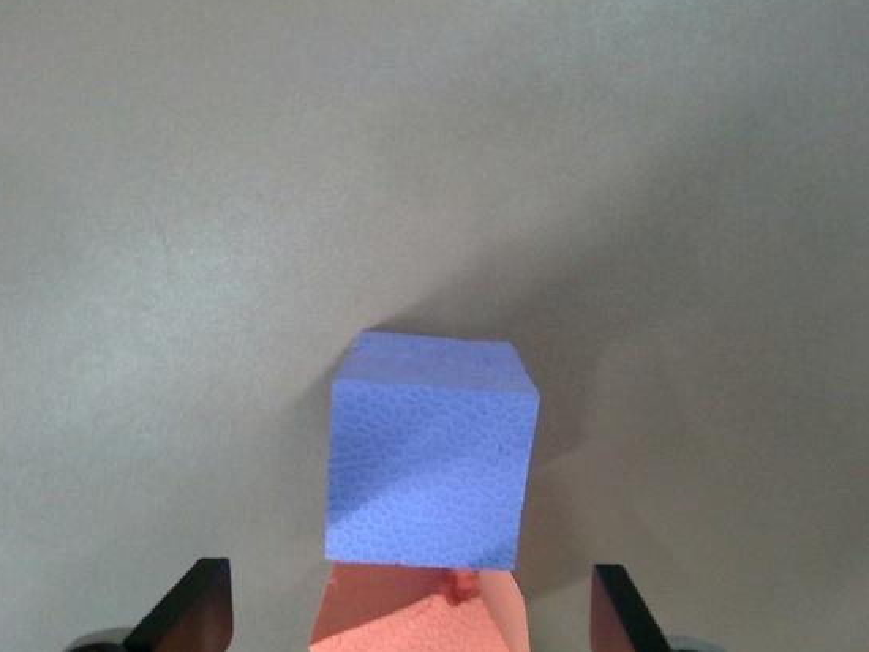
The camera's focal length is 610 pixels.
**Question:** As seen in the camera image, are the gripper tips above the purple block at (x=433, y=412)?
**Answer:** No

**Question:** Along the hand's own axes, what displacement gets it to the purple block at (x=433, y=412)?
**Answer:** 0.2 inches to the right, 1.9 inches up, 0.6 inches forward

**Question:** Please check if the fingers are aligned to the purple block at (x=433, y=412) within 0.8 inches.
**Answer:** No

